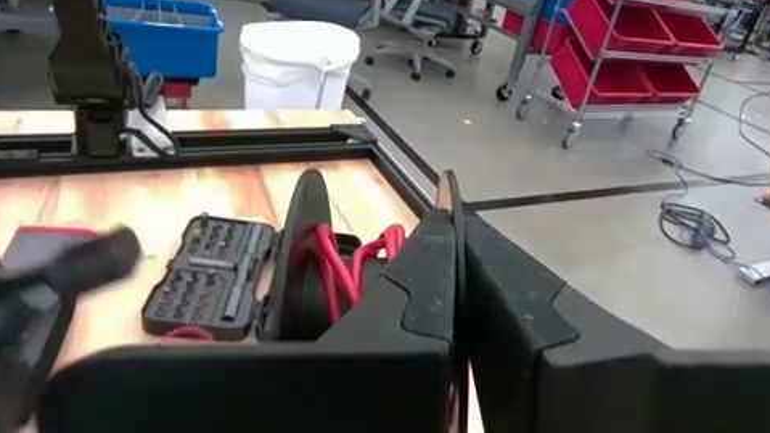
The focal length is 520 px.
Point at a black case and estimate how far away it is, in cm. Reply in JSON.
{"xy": [203, 295], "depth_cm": 46.9}
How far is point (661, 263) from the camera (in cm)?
221.5
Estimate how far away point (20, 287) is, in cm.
24.4
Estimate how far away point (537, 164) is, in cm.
285.2
